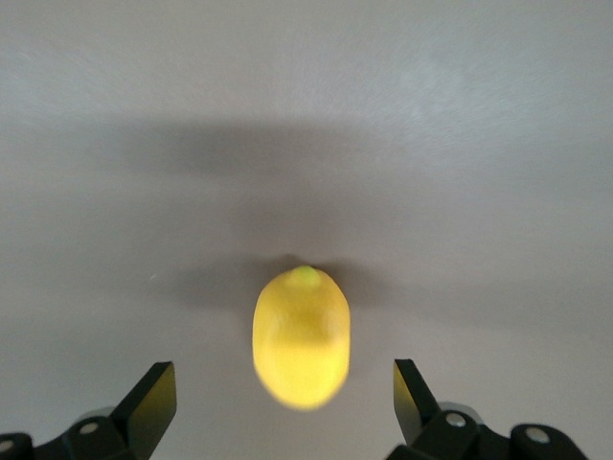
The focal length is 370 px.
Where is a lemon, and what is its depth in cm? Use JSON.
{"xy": [302, 335], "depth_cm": 20.1}
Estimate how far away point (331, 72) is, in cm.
21.6
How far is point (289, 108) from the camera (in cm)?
22.3
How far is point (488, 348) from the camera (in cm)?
25.6
